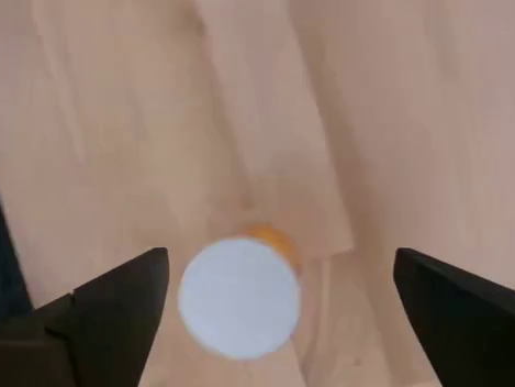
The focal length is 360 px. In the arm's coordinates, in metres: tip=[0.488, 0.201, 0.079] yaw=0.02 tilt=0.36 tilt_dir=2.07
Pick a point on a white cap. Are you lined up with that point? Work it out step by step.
White cap: pixel (237, 297)
Where the gripper would land: (290, 250)
Offset right in the image: about -0.018 m
Offset up in the image: about -0.016 m
Image right, in the arm's axes = (cos(yaw), sin(yaw)) = (cos(0.02), sin(0.02)) = (1.000, 0.020)
Image up, in the arm's axes = (-sin(yaw), cos(yaw)) = (-0.020, 1.000)
Move = offset right * image right + offset up * image up = -0.018 * (1.000, 0.020) + (-0.016) * (-0.020, 1.000) = (-0.018, -0.016) m
New position = tip + move = (0.488, 0.201) + (-0.018, -0.016) = (0.470, 0.185) m
Length of the move = sqrt((-0.018)^2 + (-0.016)^2) = 0.024 m
Lined up (within 0.02 m)? 0.024 >= 0.02, so no
